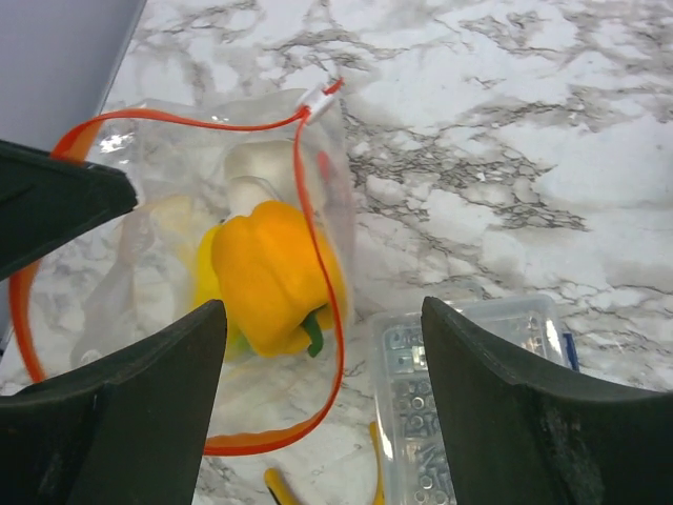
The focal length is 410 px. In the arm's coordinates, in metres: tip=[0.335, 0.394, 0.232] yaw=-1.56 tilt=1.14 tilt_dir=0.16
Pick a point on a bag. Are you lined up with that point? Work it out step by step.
Bag: at (242, 220)
Spot straight below the gripper: (412, 335)
Error right in the picture ≈ -0.066 m
Error up in the picture ≈ 0.058 m
Picture right, in the arm's axes = (cos(yaw), sin(yaw)) = (cos(-1.56), sin(-1.56)) = (0.011, -1.000)
Picture up, in the arm's axes = (-sin(yaw), cos(yaw)) = (1.000, 0.011)
Move = error right × picture right + error up × picture up = -0.066 × (0.011, -1.000) + 0.058 × (1.000, 0.011) = (0.057, 0.067) m
Goal = tip + move = (0.335, 0.394) + (0.057, 0.067) = (0.392, 0.461) m
Distance to move = √(0.057² + 0.067²) = 0.088 m
Lined up (within 0.02 m)? 0.088 ≥ 0.02, so no
